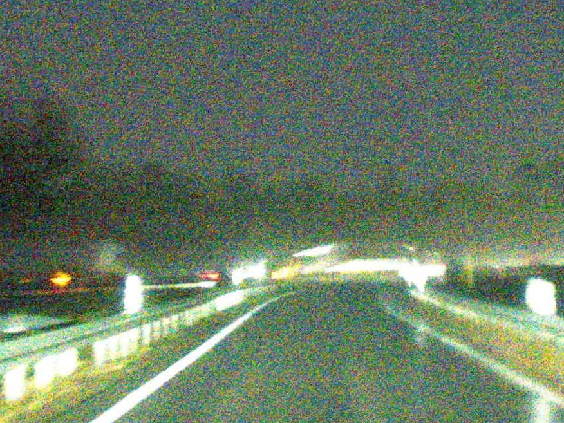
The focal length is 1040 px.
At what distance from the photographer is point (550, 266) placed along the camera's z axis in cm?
1841

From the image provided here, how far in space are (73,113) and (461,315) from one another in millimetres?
12282

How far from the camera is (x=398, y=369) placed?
652 inches

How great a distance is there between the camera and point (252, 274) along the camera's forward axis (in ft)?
139

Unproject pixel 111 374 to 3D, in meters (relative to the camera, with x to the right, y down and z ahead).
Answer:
(-2.47, 2.25, 15.15)

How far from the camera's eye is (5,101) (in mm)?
26913

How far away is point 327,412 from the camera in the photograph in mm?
11356

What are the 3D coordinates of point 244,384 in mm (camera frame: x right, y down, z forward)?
(-496, 2191, 13771)

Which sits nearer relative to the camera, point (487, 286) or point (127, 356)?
point (127, 356)

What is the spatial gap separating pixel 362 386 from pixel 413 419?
3.05 metres

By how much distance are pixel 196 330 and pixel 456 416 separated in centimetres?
1556

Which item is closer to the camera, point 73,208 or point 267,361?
point 267,361

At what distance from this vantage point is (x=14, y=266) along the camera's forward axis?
75.6m

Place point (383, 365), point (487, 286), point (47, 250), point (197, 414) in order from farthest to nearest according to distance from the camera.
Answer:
point (47, 250)
point (487, 286)
point (383, 365)
point (197, 414)

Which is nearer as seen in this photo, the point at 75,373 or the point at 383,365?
the point at 75,373

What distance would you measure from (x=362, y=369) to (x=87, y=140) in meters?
14.6

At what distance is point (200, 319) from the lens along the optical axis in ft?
91.3

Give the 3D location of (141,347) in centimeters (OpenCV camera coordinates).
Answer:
(-250, 231, 1857)

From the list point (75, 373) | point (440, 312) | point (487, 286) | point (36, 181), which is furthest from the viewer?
point (487, 286)

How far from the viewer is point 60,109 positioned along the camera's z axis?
2859cm

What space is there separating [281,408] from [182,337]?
11.6m

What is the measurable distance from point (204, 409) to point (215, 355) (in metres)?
7.30

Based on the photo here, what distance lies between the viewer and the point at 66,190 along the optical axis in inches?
1134
